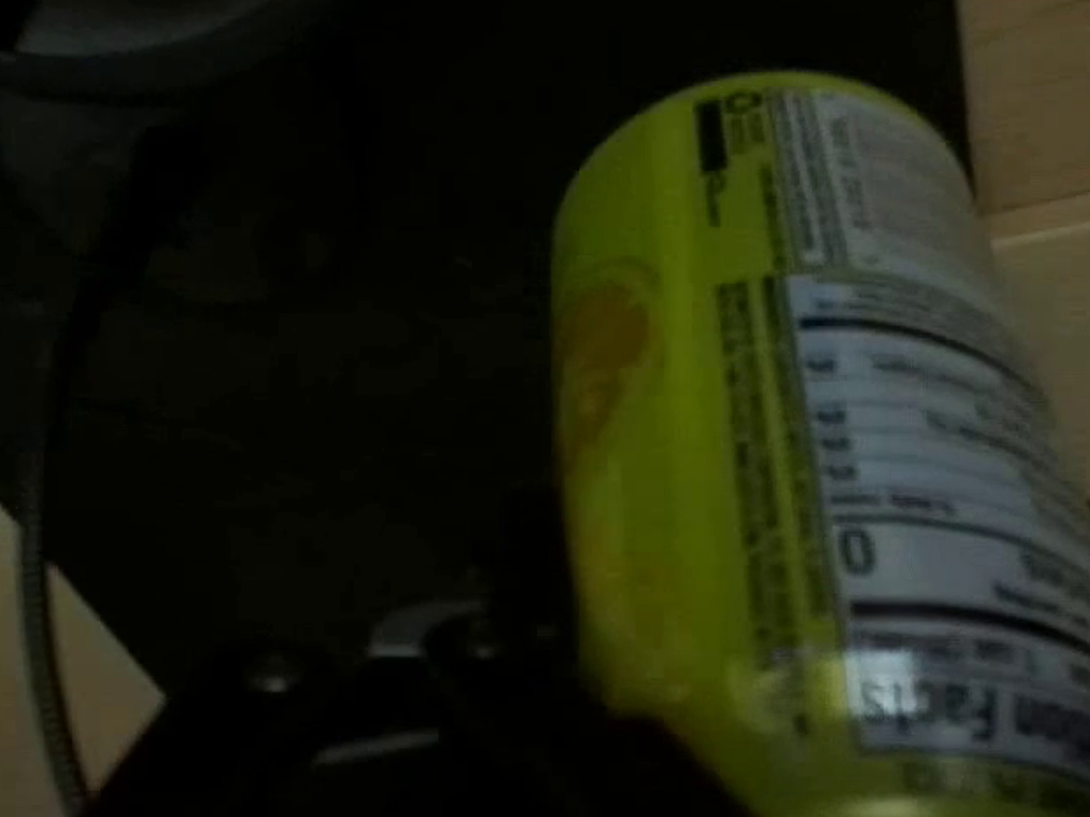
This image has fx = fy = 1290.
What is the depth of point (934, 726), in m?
0.108
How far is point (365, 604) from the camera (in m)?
0.576
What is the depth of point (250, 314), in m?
0.477
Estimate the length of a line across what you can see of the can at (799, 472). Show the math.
Actual span ≈ 5.2 cm
Opposite edges: (564, 496), (1053, 447)
Span in pixels = sqrt((1053 - 564)^2 + (496 - 447)^2) = 491 px
